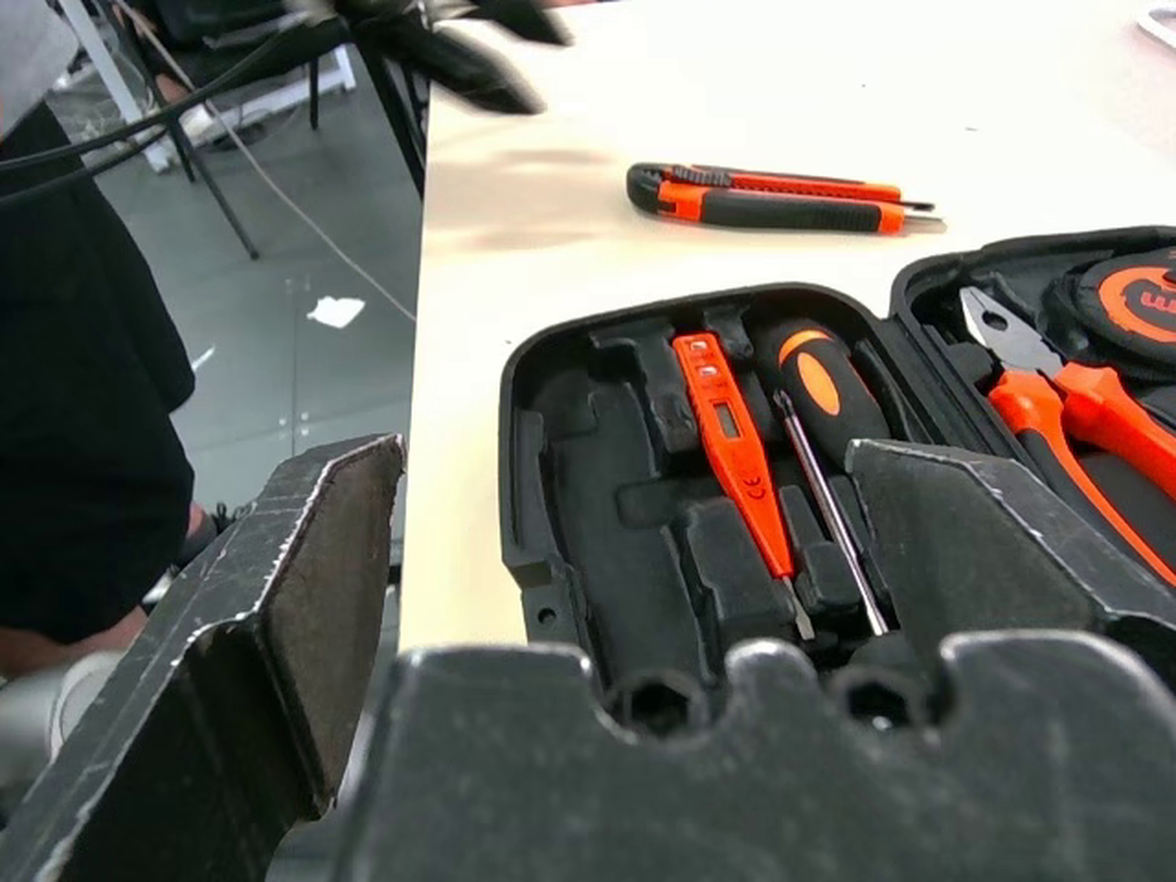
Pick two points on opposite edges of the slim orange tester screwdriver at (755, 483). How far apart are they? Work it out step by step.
True size ~ 1.5 cm
Edges: (728, 494), (771, 478)
Size in the image = sqrt((771 - 728)**2 + (494 - 478)**2) = 46 px
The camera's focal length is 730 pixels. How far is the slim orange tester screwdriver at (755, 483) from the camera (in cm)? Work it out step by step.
Distance from the camera = focal length * true size / size in the image = 730 * 1.5 / 46 = 23.8 cm
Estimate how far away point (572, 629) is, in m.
0.20
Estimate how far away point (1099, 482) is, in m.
0.22
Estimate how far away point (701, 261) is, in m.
0.35
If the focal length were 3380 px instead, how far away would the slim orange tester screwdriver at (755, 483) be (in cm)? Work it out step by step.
Distance from the camera = focal length * true size / size in the image = 3380 * 1.5 / 46 = 110.2 cm
